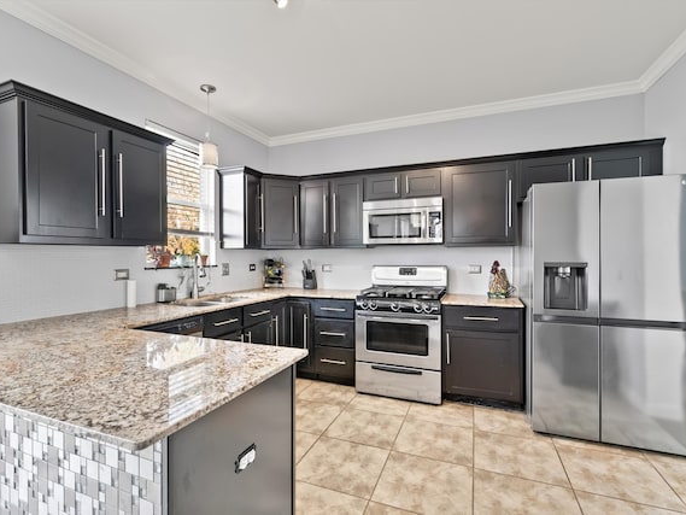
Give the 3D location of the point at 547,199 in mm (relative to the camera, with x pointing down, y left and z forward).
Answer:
(-427, -1506, 2729)

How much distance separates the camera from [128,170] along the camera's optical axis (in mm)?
2455

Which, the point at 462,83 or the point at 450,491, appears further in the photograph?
the point at 462,83

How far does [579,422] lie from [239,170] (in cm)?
369

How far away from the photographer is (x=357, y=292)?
4.10 metres

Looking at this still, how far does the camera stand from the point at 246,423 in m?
1.24

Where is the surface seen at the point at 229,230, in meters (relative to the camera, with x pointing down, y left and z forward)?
(-0.29, 1.22, 3.85)

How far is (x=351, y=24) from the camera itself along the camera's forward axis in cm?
244

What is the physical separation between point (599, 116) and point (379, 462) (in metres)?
3.64

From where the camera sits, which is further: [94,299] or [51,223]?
[94,299]

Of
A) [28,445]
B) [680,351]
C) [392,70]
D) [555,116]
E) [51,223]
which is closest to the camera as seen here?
[28,445]

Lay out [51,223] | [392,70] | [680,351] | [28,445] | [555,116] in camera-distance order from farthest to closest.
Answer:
[555,116], [392,70], [680,351], [51,223], [28,445]

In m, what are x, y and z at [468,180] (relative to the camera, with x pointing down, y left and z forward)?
(-0.75, -1.21, 3.57)

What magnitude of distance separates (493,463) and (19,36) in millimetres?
4010

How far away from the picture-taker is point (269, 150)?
4780 millimetres

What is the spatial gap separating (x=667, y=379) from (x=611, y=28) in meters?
2.40

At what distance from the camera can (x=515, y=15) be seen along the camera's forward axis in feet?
7.77

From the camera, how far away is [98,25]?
2.35 metres

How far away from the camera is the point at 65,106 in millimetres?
2069

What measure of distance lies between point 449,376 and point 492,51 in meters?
2.70

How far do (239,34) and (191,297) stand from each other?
227cm

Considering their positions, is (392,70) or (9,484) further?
(392,70)

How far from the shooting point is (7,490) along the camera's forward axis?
1163 mm
